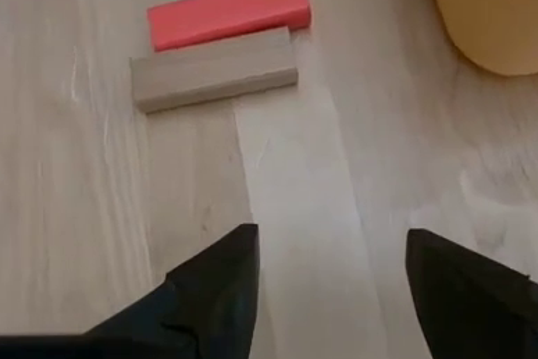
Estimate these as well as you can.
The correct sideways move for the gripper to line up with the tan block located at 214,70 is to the left.
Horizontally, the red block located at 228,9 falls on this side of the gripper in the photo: left
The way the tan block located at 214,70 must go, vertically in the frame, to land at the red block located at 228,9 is up.
